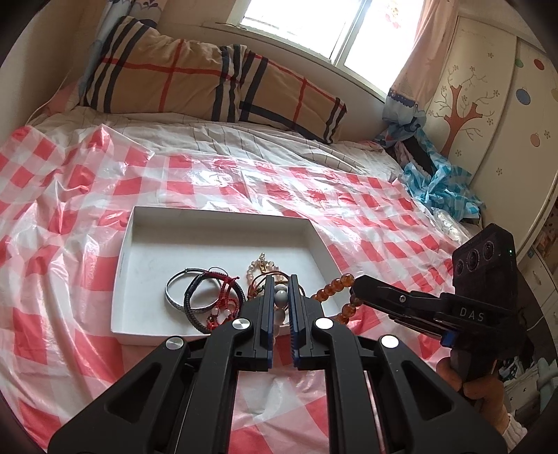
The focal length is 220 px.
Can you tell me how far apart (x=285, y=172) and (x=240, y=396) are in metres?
0.546

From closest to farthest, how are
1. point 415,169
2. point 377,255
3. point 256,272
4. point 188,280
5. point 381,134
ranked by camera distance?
point 188,280 → point 256,272 → point 377,255 → point 415,169 → point 381,134

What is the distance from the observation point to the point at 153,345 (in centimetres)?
16.2

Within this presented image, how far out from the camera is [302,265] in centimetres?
33.6

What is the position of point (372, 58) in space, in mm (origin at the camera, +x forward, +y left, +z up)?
(1015, -651, 1148)

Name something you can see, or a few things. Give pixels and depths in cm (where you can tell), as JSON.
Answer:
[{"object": "black cord bracelet", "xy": [188, 308]}, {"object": "pearl bracelet", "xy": [256, 267]}, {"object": "plaid pillow", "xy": [209, 80], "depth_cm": 62.4}, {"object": "white shallow box", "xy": [146, 258], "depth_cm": 24.0}, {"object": "painted wardrobe", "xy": [488, 104]}, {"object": "silver bangle", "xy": [173, 295]}]

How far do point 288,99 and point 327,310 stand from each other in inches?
33.96

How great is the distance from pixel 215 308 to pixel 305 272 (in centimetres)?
15.6

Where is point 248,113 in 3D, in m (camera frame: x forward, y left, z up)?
(0.793, 0.121, 0.468)

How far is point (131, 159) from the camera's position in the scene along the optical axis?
39.8 cm

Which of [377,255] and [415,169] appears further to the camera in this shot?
[415,169]

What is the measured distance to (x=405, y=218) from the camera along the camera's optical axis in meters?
0.636

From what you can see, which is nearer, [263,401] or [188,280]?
[263,401]

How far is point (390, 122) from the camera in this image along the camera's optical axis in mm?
1221

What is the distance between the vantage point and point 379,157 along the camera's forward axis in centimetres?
109.9

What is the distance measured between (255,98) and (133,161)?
1.922 ft

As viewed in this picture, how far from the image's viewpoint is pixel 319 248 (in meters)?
0.348

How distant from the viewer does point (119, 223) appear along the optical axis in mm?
263
